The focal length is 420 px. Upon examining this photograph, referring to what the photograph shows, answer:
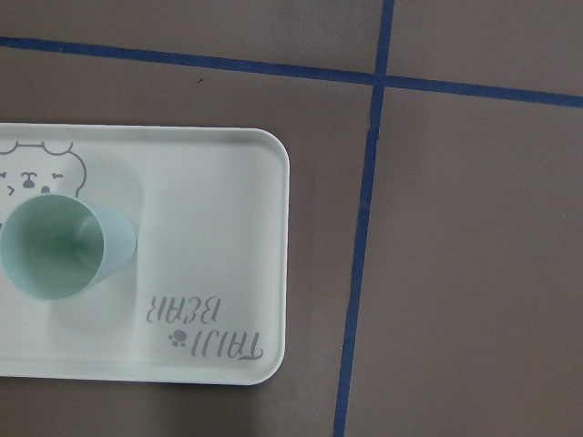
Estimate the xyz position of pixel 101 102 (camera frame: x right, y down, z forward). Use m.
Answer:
(-0.171, -0.103, 0.377)

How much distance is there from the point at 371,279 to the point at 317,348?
7.8 cm

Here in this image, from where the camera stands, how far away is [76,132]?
374mm

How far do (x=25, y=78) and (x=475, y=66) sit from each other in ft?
1.322

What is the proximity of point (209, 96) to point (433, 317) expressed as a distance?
28.0 centimetres

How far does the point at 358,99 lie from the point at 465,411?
29.2cm

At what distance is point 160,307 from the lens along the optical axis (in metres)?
0.374

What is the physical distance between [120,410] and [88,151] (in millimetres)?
233

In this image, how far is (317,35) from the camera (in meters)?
0.375

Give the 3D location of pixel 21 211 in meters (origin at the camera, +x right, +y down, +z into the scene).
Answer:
(-0.195, -0.004, 0.303)

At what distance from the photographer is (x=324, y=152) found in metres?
0.374

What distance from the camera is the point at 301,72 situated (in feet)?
1.229

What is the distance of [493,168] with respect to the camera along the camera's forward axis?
37.2cm

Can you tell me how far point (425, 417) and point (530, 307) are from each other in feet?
0.441

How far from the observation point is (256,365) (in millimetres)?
371

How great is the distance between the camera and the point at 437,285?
0.372 metres

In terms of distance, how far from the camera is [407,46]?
1.227 feet

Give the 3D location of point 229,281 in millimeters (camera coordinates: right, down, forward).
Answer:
(-56, 57, 373)
